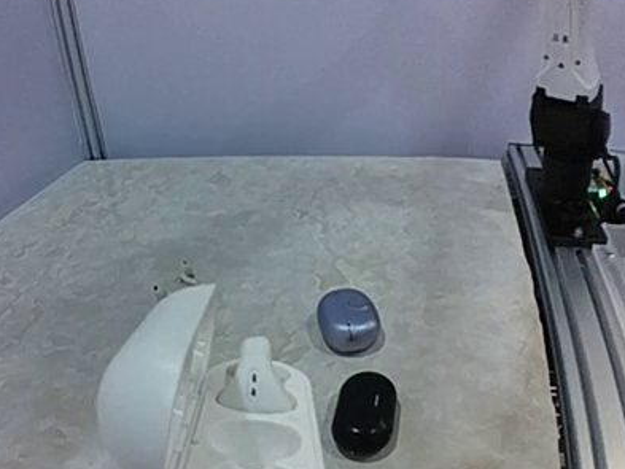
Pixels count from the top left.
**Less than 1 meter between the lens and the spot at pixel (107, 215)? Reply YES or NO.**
YES.

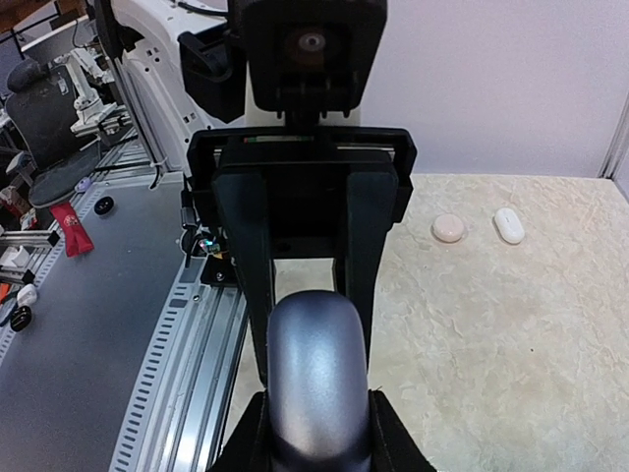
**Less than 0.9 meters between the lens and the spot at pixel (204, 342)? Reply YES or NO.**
YES.

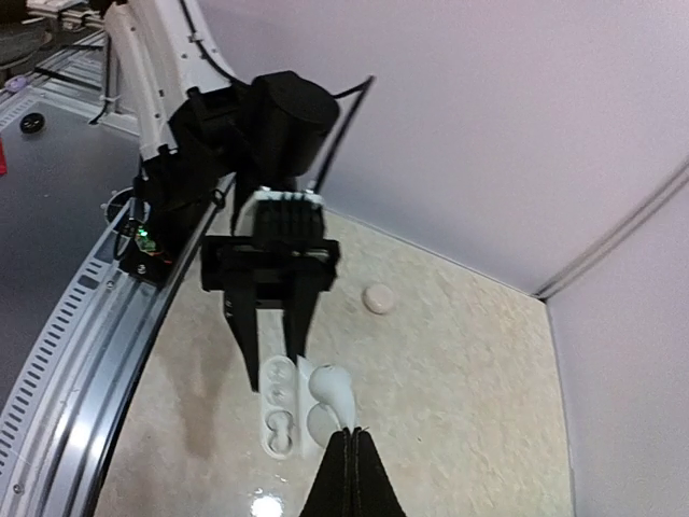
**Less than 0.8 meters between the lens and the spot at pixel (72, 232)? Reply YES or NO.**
YES.

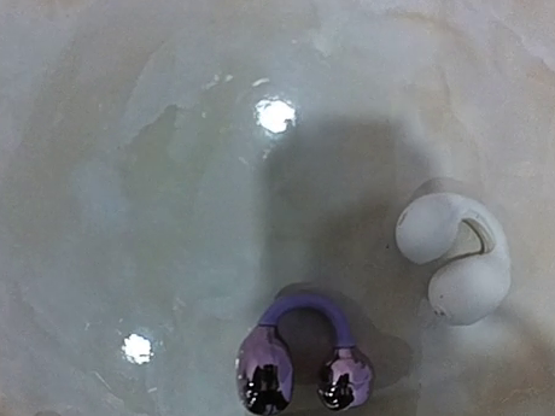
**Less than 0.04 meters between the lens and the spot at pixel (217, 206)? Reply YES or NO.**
NO.

